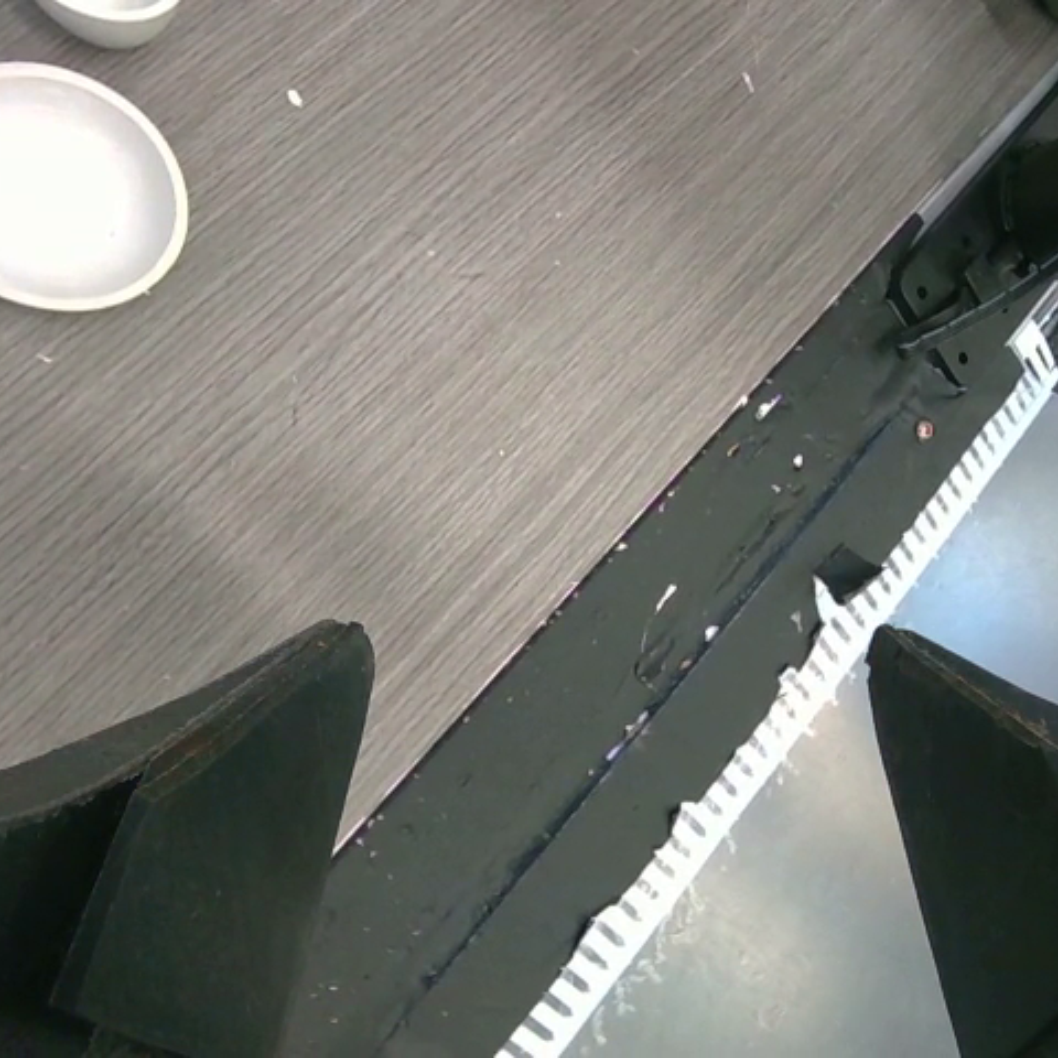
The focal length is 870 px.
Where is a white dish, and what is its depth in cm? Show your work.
Location: (58, 199)
Opposite edges: (58, 69), (58, 309)
Size in the image = 309 - 69 = 240 px
True size: about 6.5 cm
Distance from the camera = focal length * true size / size in the image = 870 * 6.5 / 240 = 23.6 cm
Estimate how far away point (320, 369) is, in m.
0.289
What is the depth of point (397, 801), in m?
0.308
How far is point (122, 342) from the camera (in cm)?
26.1
